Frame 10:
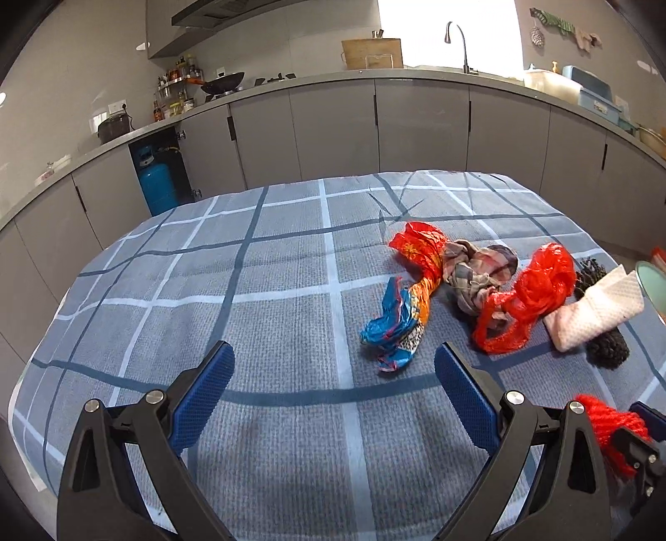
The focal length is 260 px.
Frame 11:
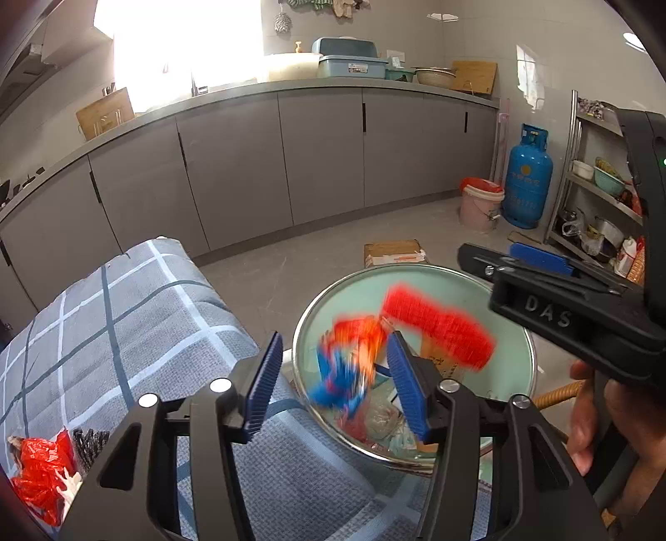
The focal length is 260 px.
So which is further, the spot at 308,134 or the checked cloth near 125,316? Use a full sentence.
Out of the spot at 308,134 and the checked cloth near 125,316, the one further from the camera is the spot at 308,134.

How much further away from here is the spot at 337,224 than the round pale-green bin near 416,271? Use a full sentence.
Taking the round pale-green bin near 416,271 as the reference, the spot at 337,224 is farther away by 109.4 centimetres.

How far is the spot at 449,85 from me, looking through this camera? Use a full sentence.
The distance between the lens and the spot at 449,85 is 117.0 centimetres.

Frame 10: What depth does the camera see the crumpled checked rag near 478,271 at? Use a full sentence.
The crumpled checked rag near 478,271 has a depth from the camera of 18.5 centimetres.

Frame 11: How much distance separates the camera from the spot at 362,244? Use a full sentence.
Along the camera's viewing axis, the spot at 362,244 is 123.0 centimetres out.

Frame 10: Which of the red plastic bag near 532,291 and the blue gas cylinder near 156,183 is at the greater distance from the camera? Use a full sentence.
Of the red plastic bag near 532,291 and the blue gas cylinder near 156,183, the more distant from the viewpoint is the blue gas cylinder.

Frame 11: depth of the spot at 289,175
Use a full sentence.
From the lens, the spot at 289,175 is about 108.7 centimetres away.

